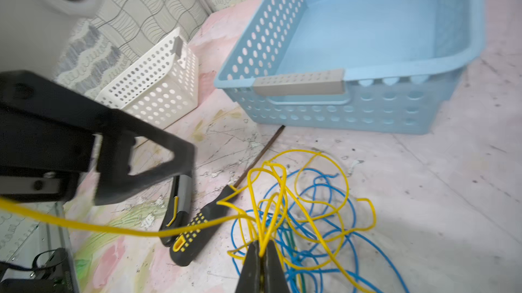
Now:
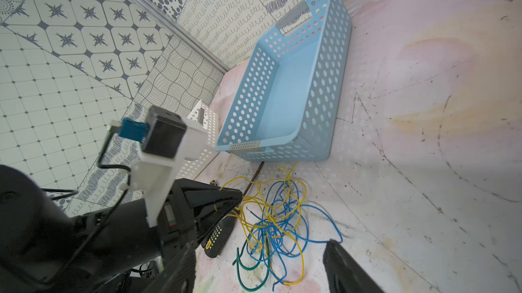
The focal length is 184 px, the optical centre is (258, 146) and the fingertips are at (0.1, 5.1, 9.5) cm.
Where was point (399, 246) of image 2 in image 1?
out of view
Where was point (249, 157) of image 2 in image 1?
[270, 112]
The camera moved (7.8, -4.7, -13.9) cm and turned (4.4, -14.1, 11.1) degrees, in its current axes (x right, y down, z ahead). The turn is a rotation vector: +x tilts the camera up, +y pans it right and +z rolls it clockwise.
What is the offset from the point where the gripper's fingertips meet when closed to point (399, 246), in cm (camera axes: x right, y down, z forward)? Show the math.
Same point in image 1: out of view, so can't triangulate
Depth by eye ≈ 16.8 cm
Right of the camera ≈ 12.8 cm
Down from the camera ≈ 8.6 cm
From the fingertips = (right, down, depth) - fingertips = (12.8, 8.6, 16.8) - (0.1, 5.1, 9.5) = (12.7, 3.5, 7.3) cm
If I closed now, would that point be between the fingertips? no
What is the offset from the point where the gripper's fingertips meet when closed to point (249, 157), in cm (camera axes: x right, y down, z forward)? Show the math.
Same point in image 1: (270, 112)
Lens distortion: small
Corrected for the turn = (270, 112) rotated by (-4.4, 14.1, -11.1) degrees = (311, 119)
Disparity in x = 311 - 249 = 62 px
Pixels from centre = 311 - 258 = 53 px
Depth = (focal length × move right - pixels from centre × move ahead) / disparity = (184 × 7.8 - 53 × (-13.9)) / 62 = (1435.2 - (-736.7)) / 62 = 2171.9 / 62 = 35.0 cm
Right of the camera ≈ -1.7 cm
Down from the camera ≈ 1.9 cm
From the fingertips = (right, down, depth) - fingertips = (-1.7, 1.9, 35.0) - (0.1, 5.1, 9.5) = (-1.8, -3.2, 25.5) cm
If I closed now, would that point be between the fingertips? no
